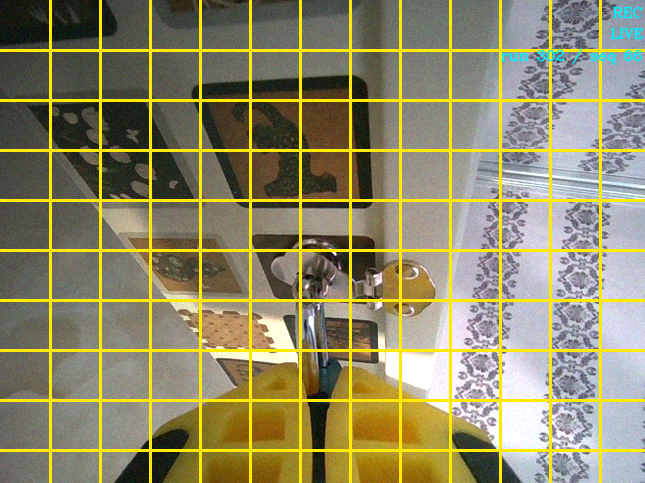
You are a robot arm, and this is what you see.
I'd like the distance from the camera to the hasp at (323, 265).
8.8cm
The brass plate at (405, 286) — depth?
8.8cm
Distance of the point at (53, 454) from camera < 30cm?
yes
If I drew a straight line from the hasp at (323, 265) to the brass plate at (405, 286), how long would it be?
1.9cm
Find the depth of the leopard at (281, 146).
6.6cm
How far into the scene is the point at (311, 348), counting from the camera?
8.6cm
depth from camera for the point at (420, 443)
6.2cm
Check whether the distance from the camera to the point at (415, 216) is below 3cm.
no
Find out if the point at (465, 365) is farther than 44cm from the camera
yes
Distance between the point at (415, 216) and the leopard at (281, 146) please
2.7cm
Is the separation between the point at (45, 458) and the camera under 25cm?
yes
